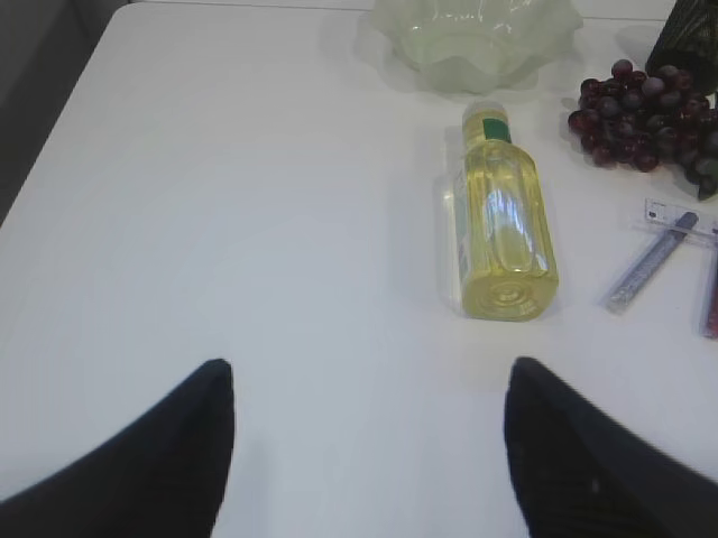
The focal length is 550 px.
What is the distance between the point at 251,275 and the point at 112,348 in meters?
0.11

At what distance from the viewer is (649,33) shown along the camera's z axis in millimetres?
665

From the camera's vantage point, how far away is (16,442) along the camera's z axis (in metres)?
0.34

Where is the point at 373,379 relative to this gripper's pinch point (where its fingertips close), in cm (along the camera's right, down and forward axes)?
(0.7, 5.5, 25.3)

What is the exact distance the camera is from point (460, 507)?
326mm

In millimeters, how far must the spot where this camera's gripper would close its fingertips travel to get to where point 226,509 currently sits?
246

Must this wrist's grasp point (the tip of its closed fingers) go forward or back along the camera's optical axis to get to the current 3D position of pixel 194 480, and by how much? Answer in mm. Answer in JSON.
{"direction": "back", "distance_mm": 25}

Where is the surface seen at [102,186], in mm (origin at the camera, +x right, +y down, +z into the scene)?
(-220, -55, 475)

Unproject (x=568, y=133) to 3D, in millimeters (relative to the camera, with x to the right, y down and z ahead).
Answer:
(204, -115, 544)

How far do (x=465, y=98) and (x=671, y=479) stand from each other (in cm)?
53.6

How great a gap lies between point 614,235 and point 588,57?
0.27 meters

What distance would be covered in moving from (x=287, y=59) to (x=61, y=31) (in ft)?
2.35

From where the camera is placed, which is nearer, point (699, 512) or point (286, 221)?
point (699, 512)

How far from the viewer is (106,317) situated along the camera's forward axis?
0.40 meters

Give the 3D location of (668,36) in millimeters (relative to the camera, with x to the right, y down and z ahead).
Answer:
(318, -222, 575)

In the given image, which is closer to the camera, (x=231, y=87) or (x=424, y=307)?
(x=424, y=307)

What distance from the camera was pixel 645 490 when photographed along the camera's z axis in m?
0.07

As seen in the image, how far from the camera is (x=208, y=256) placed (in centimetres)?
43.4

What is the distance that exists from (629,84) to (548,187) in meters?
0.13

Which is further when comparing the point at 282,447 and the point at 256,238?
the point at 256,238

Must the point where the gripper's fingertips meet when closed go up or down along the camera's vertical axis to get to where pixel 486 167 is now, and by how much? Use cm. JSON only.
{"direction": "up", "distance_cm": 9.6}

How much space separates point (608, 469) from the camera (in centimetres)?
7.7

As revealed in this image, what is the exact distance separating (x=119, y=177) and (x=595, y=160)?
0.43 meters

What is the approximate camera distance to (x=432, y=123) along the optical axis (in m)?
0.55

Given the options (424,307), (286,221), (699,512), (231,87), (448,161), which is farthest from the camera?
(231,87)

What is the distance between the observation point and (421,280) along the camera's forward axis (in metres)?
0.43

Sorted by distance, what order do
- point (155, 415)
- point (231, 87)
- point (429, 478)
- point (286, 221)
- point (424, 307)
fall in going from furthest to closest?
1. point (231, 87)
2. point (286, 221)
3. point (424, 307)
4. point (429, 478)
5. point (155, 415)
